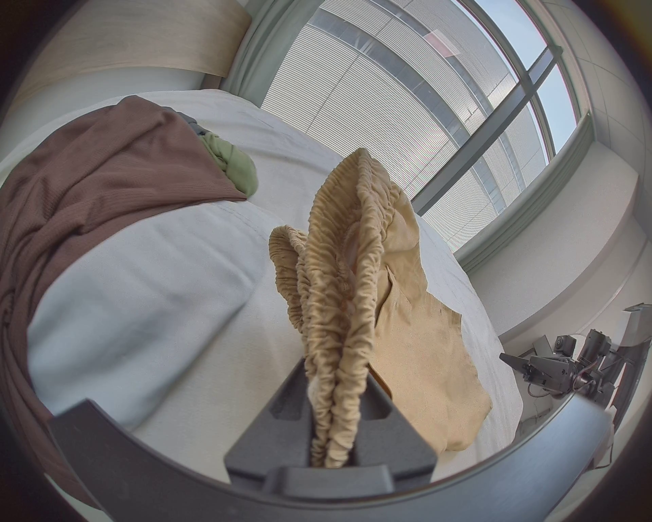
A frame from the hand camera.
Check which of the spot at pixel <259, 122> and the spot at pixel <218, 147> is farther from the camera. the spot at pixel <259, 122>
need distance the spot at pixel <245, 180> to the spot at pixel <182, 377>
Report lengths in inches. 8.9 in
What's the z-distance of the spot at pixel <396, 161> from the camera? Report lengths in inches. 43.3 in
Estimate depth: the spot at pixel <182, 377>. Report lengths in inches. 3.3 in
